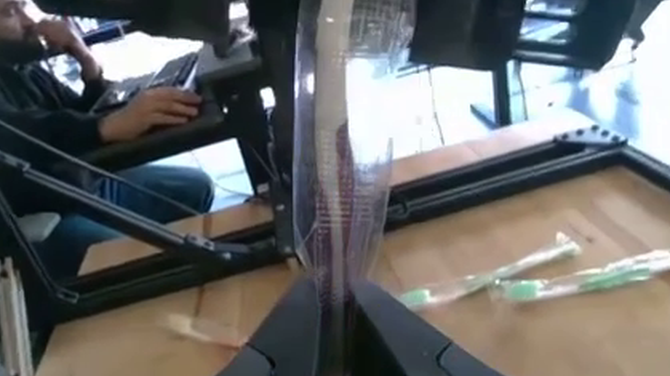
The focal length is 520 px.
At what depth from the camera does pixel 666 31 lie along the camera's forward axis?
3352mm

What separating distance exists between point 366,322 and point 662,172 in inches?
24.38

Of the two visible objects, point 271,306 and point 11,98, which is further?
point 11,98

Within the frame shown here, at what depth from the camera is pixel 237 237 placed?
66.3 cm

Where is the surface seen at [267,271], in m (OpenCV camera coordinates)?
(-0.082, 0.100, 0.618)

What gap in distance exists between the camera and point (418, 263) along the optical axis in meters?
0.57

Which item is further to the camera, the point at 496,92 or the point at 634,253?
the point at 496,92

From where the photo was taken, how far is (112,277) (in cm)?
64.5

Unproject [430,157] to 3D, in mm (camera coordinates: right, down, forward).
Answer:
(135, -43, 757)

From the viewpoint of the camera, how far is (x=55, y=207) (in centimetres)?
55.6

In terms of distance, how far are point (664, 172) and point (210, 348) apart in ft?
1.71

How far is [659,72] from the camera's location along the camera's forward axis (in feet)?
9.41

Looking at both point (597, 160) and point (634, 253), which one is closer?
point (634, 253)

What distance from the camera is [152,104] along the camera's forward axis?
3.140 ft

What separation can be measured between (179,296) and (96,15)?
1.615 feet

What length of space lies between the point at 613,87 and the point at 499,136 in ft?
8.00

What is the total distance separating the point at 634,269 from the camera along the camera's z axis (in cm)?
49.1
